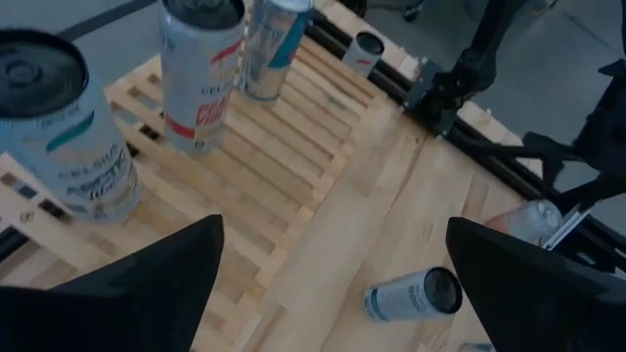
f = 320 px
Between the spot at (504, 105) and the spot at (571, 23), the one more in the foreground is the spot at (504, 105).
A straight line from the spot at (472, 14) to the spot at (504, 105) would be one thousand ninety-six millimetres long.
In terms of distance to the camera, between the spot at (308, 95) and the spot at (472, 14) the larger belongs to the spot at (472, 14).
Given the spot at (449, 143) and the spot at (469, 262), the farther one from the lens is the spot at (449, 143).
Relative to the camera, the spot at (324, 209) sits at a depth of five hundred forty-six millimetres.
